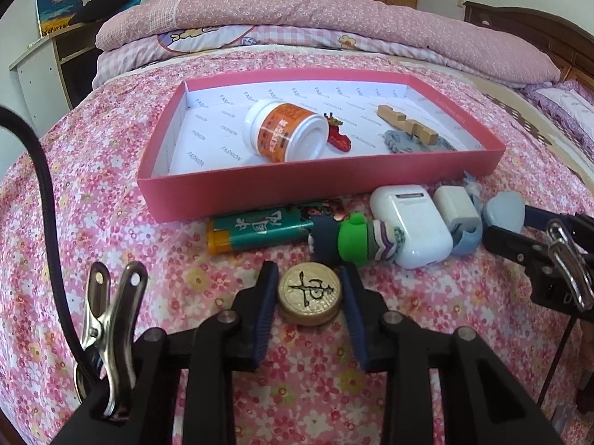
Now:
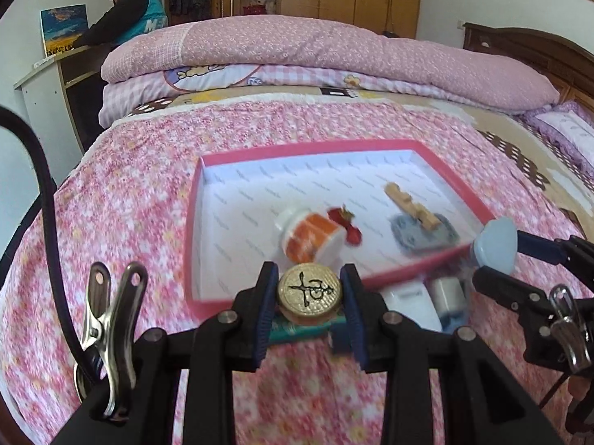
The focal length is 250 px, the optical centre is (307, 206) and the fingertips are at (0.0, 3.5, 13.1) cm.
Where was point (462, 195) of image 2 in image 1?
[462, 121]
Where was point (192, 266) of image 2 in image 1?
[156, 161]
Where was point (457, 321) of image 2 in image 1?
[470, 237]
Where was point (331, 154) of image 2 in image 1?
[321, 81]
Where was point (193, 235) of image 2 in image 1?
[164, 140]
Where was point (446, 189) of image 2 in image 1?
[444, 118]
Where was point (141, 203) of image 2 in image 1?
[121, 128]
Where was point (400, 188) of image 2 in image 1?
[393, 109]
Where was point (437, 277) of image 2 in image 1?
[441, 185]
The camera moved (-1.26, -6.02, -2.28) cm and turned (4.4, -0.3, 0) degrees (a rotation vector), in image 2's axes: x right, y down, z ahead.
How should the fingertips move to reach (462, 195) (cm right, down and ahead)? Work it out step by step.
Same point in image 1: (462, 121)
Lens distortion: too large to triangulate
Estimated depth: about 24.7 cm
Right of the camera: about 17.8 cm
Down from the camera: about -1.3 cm
Offset = (right, down, depth) - fingertips = (17.8, -1.3, 24.7) - (0.0, 3.5, 13.1) = (17.8, -4.8, 11.6) cm
Between the fingers? no
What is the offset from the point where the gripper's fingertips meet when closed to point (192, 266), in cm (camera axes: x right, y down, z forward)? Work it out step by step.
Same point in image 1: (156, 161)
Lens distortion: too large to triangulate
Estimated depth: about 16.2 cm
Right of the camera: about -8.2 cm
Down from the camera: about 4.3 cm
Offset = (right, down, depth) - fingertips = (-8.2, 4.3, 16.2) - (0.0, 3.5, 13.1) = (-8.2, 0.8, 3.1) cm
Between the fingers? no
